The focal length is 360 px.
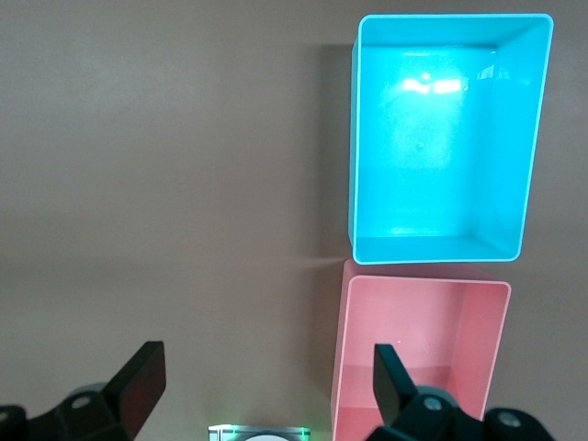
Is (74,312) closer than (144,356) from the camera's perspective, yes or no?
No

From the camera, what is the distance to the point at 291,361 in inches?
23.98

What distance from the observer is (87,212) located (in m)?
0.533

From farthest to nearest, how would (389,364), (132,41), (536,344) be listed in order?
(536,344)
(132,41)
(389,364)

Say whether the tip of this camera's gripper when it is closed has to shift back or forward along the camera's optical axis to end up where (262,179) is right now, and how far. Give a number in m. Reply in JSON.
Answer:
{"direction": "forward", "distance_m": 0.360}

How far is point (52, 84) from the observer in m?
0.491

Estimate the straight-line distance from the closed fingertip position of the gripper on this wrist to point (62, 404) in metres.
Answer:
0.083

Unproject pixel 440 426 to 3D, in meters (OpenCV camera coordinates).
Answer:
(0.039, 0.055, 0.094)

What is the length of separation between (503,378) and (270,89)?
0.615 metres

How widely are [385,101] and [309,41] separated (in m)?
0.135

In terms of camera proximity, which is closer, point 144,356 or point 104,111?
point 144,356

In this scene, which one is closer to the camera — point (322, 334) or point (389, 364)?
point (389, 364)

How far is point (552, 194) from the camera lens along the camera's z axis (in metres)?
0.537

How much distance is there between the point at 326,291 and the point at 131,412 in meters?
0.473

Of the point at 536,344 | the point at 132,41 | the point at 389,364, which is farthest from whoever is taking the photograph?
the point at 536,344

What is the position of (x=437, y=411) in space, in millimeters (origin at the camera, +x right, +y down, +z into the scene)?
(40, 54, 100)

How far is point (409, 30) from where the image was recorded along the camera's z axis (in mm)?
440

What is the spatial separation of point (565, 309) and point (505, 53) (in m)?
0.415

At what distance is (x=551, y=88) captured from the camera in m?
0.509

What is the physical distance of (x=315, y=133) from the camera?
51.3 cm

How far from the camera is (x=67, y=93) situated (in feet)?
1.620

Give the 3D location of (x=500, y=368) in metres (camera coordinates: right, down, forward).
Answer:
(0.351, 0.253, 0.606)

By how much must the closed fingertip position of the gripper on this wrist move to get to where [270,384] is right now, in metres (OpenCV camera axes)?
(-0.034, 0.225, 0.456)

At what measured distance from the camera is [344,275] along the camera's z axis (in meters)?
0.554

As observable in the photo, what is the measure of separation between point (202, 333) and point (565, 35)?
0.701 meters

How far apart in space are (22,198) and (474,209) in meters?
0.685

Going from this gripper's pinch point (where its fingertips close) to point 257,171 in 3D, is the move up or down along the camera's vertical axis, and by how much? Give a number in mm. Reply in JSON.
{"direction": "up", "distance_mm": 134}
